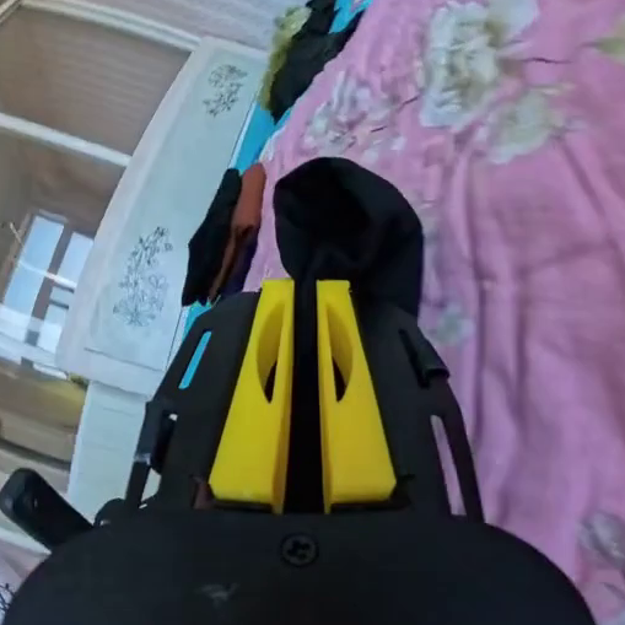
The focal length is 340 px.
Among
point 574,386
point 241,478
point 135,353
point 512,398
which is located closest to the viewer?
point 241,478

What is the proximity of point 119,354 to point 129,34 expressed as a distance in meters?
1.907

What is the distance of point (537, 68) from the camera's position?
0.165 m

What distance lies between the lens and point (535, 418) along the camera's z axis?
0.459ft

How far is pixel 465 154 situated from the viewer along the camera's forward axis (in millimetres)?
230

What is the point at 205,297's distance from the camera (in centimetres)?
87.3

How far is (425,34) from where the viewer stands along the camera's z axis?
311 millimetres

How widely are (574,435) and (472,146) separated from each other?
0.206 m

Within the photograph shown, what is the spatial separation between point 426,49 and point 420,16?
7.8 centimetres

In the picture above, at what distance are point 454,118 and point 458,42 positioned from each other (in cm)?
10.1

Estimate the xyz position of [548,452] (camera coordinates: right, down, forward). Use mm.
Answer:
(106, 65, 129)

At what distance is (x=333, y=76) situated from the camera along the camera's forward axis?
1.864 ft

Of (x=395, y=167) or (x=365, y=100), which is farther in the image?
(x=365, y=100)

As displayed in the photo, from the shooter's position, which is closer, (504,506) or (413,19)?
(504,506)

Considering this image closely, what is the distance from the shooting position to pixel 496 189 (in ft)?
0.637

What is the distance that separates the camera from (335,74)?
1.835 ft

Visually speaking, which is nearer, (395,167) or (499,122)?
(499,122)

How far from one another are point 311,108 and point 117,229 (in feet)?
3.486

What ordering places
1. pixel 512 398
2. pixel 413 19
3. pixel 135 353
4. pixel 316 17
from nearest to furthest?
pixel 512 398 → pixel 413 19 → pixel 316 17 → pixel 135 353

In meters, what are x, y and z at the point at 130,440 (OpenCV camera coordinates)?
(-0.795, 0.578, 1.354)

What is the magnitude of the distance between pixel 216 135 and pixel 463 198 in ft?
5.268

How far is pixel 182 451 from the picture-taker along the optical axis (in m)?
0.066

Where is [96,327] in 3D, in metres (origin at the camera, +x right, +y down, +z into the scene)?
(-0.863, 0.073, 1.224)
